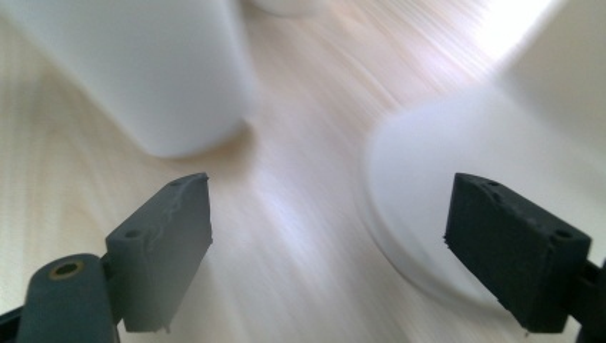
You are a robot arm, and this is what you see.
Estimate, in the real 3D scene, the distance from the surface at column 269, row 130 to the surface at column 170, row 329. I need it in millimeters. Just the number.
93

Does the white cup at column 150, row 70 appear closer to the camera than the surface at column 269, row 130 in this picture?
Yes.

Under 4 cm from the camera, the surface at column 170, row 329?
No.

